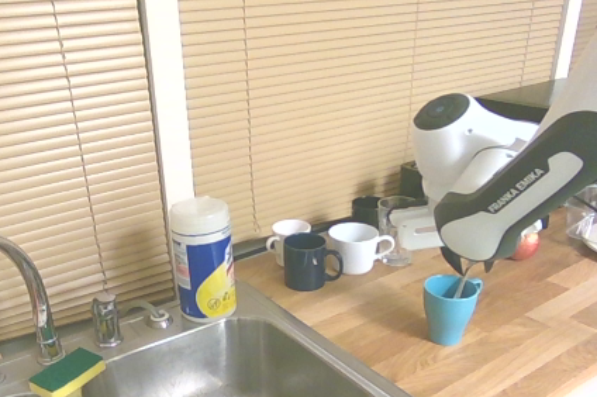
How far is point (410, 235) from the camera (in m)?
0.853
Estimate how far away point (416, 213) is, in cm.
83.0
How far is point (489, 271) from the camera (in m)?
0.898
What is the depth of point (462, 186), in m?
0.647
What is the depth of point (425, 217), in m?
0.819
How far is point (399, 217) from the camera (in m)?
0.842
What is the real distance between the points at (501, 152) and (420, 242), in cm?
24.1
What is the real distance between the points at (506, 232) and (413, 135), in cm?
17.7
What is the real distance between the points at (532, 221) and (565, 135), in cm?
11.2
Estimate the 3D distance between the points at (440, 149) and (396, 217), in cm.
17.8
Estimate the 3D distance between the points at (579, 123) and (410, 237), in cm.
39.3
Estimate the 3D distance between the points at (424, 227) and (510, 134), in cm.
21.5
